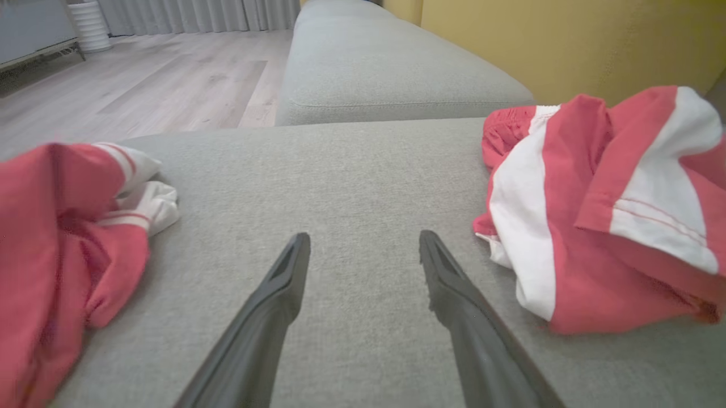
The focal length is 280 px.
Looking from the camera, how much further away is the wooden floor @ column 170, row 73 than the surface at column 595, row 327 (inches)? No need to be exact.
65
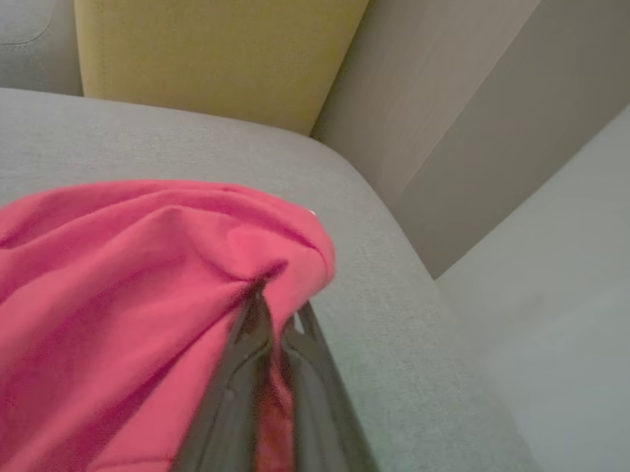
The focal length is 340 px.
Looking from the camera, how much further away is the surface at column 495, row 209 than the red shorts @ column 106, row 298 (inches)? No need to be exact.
15
